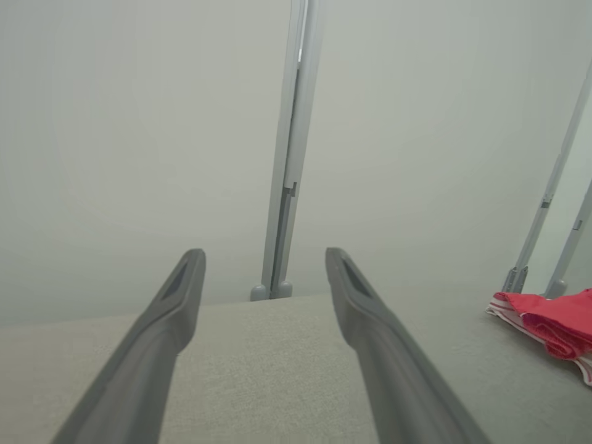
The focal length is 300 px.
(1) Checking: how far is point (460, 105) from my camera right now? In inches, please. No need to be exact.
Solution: approx. 32 inches
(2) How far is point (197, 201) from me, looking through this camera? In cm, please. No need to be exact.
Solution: approx. 60 centimetres
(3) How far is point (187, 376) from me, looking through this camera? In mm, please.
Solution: approx. 290 millimetres
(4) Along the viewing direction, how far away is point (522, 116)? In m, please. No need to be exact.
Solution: approx. 0.91 metres
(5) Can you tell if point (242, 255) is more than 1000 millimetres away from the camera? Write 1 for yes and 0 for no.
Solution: 0
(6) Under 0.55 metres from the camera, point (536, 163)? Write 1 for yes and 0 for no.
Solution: 0
